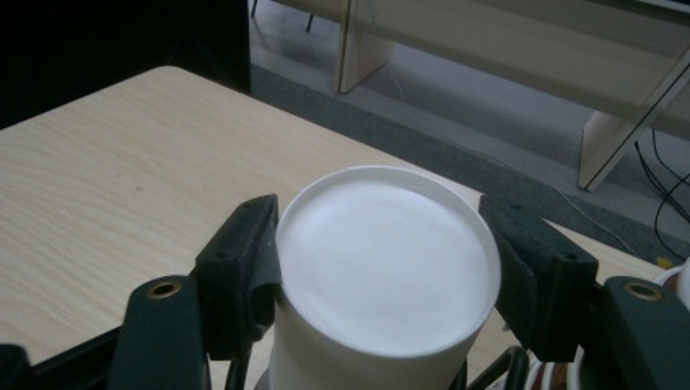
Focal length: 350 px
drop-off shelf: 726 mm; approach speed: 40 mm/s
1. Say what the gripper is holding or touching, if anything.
a white paper cup, held upside down
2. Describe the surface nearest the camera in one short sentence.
It is a light wood-grain tabletop with a rounded corner.
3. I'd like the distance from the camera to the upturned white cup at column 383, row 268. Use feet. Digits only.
0.3
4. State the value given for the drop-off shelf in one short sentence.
The drop-off shelf value is 726 mm.
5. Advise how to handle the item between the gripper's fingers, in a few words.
grip it gently to avoid crushing it
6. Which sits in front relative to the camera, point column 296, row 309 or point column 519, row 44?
point column 296, row 309
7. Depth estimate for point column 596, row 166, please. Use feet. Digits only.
4.7
